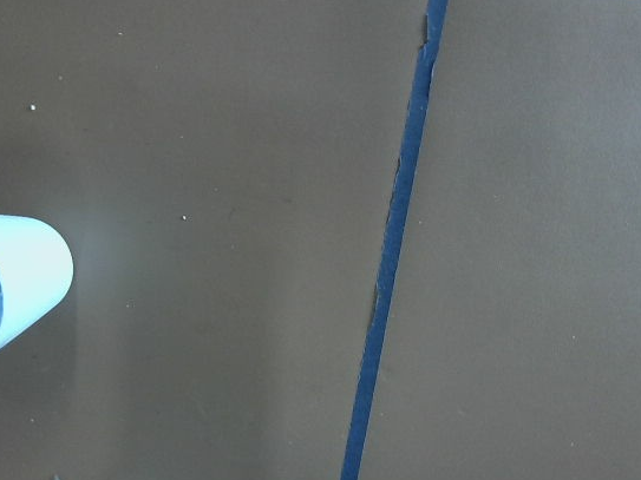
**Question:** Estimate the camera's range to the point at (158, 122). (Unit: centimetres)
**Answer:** I'd say 30.5 cm.

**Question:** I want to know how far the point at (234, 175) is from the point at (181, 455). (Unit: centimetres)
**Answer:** Approximately 17.3 cm.

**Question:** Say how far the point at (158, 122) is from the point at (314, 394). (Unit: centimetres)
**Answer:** Approximately 18.1 cm.

